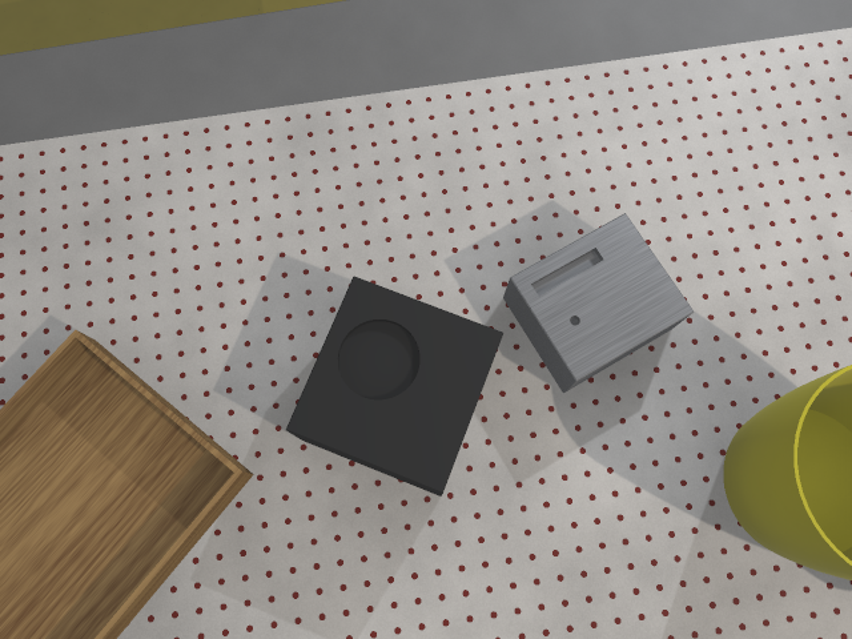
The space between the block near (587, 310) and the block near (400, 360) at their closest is 0.018 meters.
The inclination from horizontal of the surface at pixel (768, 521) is 86 degrees.
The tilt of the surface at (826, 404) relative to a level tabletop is 82 degrees.
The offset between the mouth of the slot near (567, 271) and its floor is 0.004 meters.
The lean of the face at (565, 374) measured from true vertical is 1 degree.
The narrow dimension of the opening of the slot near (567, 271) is 0.007 meters.
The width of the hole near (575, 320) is 0.004 meters.
